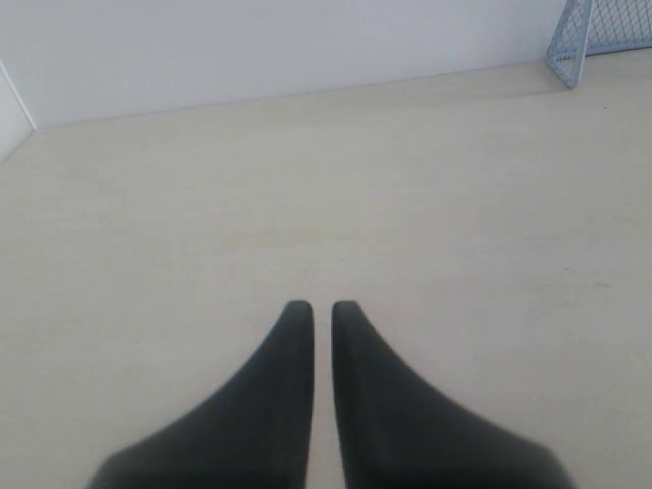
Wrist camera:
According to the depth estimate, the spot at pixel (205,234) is 17.7 inches from the camera.
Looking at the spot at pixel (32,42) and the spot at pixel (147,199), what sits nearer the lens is the spot at pixel (147,199).
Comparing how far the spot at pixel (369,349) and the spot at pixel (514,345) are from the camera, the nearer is the spot at pixel (369,349).
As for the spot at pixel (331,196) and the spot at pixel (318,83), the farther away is the spot at pixel (318,83).
